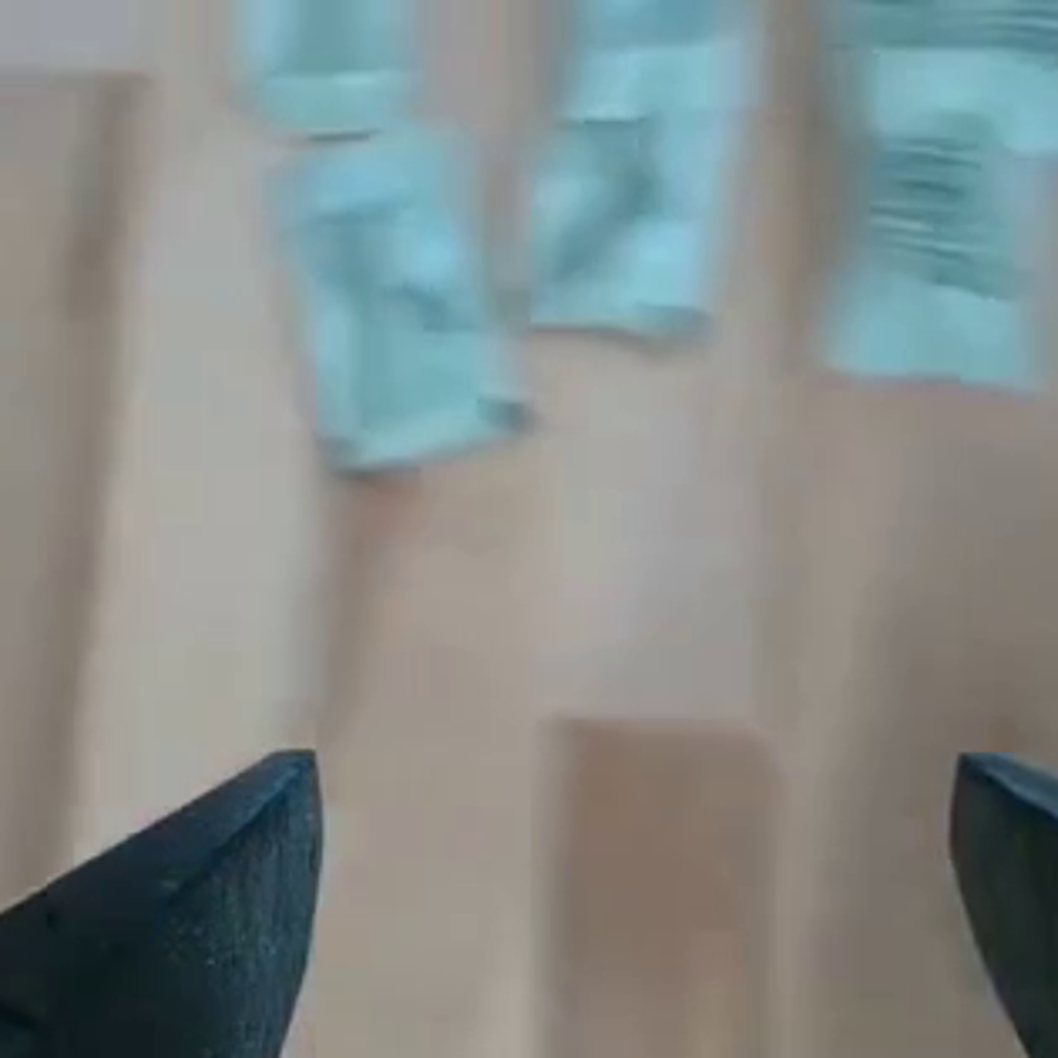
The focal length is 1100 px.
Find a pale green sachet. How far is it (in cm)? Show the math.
Pixel: (414, 374)
Edge pixels: (353, 144), (431, 457)
Size in pixels = sqrt((431 - 353)**2 + (457 - 144)**2) = 323 px
Real size ~ 6.3 cm
Depth = focal length * real size / size in pixels = 1100 * 6.3 / 323 = 21.5 cm
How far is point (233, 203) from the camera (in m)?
0.210
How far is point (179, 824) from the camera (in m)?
0.089
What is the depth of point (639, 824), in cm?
20.1
